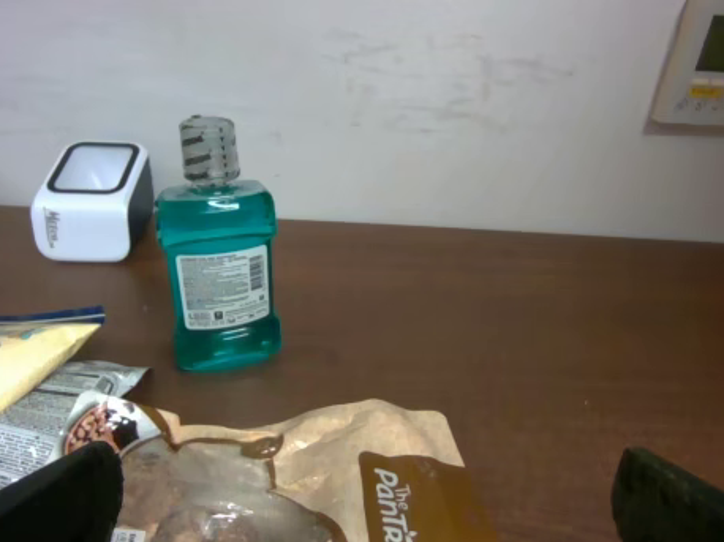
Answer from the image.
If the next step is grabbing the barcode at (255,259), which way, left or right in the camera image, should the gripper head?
Left
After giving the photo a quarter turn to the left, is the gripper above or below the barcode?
Above
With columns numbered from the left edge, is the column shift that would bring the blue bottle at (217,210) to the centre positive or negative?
Positive
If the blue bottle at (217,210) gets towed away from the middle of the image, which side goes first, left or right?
Left
